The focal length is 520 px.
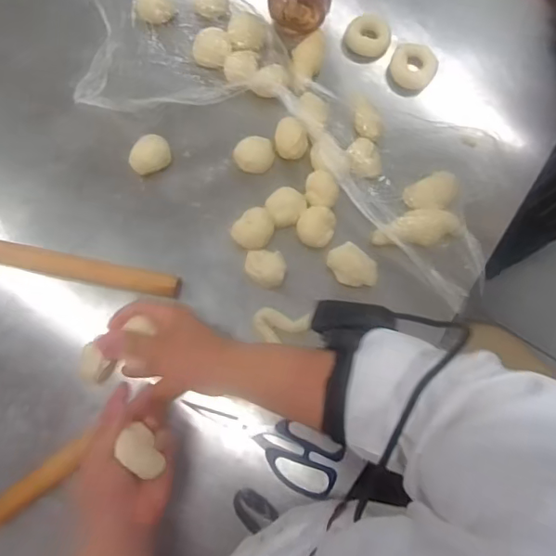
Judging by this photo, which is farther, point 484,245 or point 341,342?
point 484,245

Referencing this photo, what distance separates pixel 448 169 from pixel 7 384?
59.1cm

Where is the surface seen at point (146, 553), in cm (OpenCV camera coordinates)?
(-11.4, 23.7, 45.3)

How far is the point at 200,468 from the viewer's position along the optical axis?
57.5cm

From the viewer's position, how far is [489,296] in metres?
1.37

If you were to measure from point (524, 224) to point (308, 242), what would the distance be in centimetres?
56.3

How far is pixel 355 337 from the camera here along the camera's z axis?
0.44 m

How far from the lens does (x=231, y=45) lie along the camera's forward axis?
687mm

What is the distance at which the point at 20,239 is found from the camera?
650 millimetres

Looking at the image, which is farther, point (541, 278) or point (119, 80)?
point (541, 278)

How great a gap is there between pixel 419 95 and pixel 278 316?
353 mm

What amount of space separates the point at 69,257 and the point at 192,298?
0.528ft

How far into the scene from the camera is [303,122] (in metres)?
0.66

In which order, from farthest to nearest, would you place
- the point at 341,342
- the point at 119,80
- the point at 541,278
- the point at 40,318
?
the point at 541,278
the point at 119,80
the point at 40,318
the point at 341,342

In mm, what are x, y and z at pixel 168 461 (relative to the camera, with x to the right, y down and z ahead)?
(-102, 172, 491)

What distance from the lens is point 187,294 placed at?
25.29 inches

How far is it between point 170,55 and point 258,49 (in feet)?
0.39

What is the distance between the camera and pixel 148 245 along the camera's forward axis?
0.66 m

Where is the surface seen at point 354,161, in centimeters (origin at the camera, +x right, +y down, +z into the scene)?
(9.3, -14.2, 64.0)

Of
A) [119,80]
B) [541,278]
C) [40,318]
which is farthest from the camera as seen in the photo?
[541,278]

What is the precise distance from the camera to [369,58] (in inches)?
27.57

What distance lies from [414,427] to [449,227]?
319 mm

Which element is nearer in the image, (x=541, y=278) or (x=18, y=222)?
(x=18, y=222)
